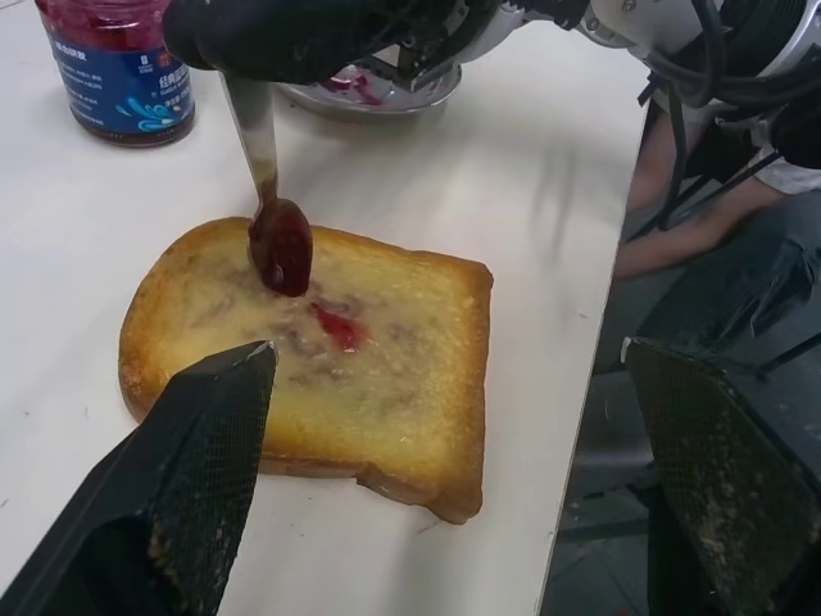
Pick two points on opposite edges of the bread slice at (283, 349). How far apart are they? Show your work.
Actual span ≈ 13.8 cm
Endpoints: (127, 313), (483, 397)
Span in pixels = sqrt((483 - 127)^2 + (397 - 313)^2) = 366 px
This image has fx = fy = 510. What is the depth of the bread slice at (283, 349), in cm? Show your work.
Depth = focal length * actual span / span in pixels = 510 * 13.8 / 366 = 19.2 cm
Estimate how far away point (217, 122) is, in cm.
28.6
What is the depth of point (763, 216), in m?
0.880
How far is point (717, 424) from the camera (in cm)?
7.2
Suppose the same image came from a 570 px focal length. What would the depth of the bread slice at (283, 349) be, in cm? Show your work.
Depth = focal length * actual span / span in pixels = 570 * 13.8 / 366 = 21.5 cm
